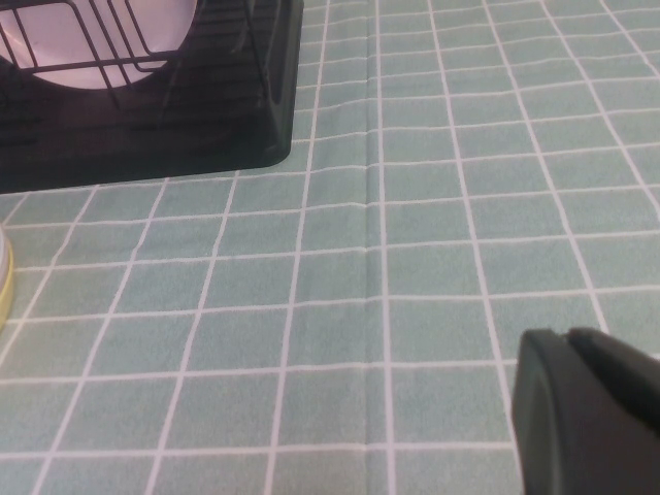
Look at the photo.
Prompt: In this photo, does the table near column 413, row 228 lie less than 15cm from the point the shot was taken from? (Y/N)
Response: N

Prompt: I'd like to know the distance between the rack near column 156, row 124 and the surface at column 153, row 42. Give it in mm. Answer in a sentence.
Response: The straight-line distance between the rack near column 156, row 124 and the surface at column 153, row 42 is 94mm.

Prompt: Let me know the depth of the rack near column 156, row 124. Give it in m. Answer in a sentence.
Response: Looking through the camera, the rack near column 156, row 124 is about 0.422m away.

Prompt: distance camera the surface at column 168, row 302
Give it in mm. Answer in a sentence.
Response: Measured from the camera, the surface at column 168, row 302 is 322mm away.

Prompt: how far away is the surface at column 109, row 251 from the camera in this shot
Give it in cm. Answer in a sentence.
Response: Measured from the camera, the surface at column 109, row 251 is 36.0cm away.

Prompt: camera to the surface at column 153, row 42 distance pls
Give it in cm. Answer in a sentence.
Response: Along the camera's viewing axis, the surface at column 153, row 42 is 47.9cm out.

